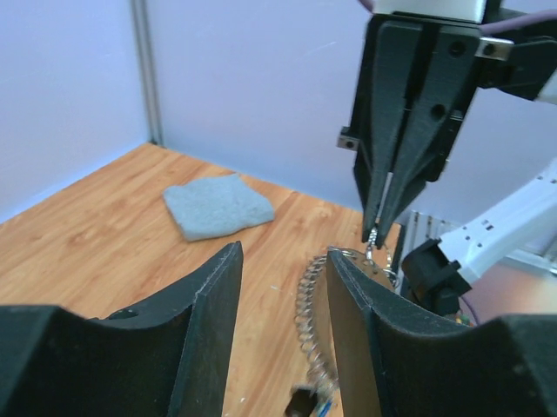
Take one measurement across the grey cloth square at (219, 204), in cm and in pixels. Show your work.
Real size ≈ 19.2 cm
Opposite edges: (173, 217), (261, 194)
Apparent size = √((261 − 173)² + (217 − 194)²) = 91 px
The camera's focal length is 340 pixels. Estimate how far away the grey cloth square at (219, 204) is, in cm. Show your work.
Distance from the camera = focal length × real size / apparent size = 340 × 19.2 / 91 = 71.7 cm
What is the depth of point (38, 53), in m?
0.621
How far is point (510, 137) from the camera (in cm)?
64.9
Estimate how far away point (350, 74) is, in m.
0.691
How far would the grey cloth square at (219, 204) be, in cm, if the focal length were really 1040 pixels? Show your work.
Distance from the camera = focal length × real size / apparent size = 1040 × 19.2 / 91 = 219.4 cm
